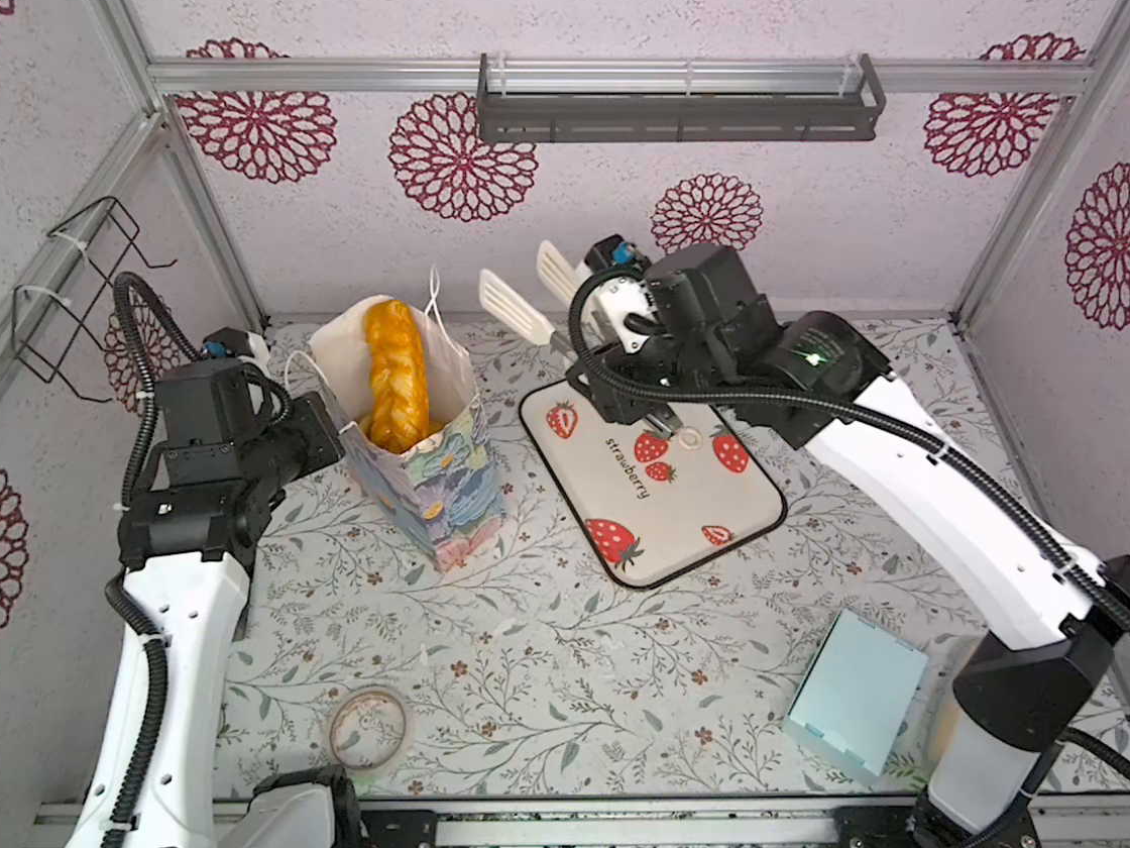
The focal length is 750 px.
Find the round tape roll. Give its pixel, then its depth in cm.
(367, 728), 83.6 cm
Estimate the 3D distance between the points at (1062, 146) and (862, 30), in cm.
33.7
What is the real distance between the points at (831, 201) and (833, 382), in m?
0.737
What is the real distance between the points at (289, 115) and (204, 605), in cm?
74.9
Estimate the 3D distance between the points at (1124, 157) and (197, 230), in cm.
125.4
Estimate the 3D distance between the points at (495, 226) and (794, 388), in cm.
76.8
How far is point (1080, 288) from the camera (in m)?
1.020
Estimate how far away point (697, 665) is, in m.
0.884
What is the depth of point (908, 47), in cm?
94.1
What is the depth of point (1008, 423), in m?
1.171
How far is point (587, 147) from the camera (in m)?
1.051
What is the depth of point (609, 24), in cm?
91.4
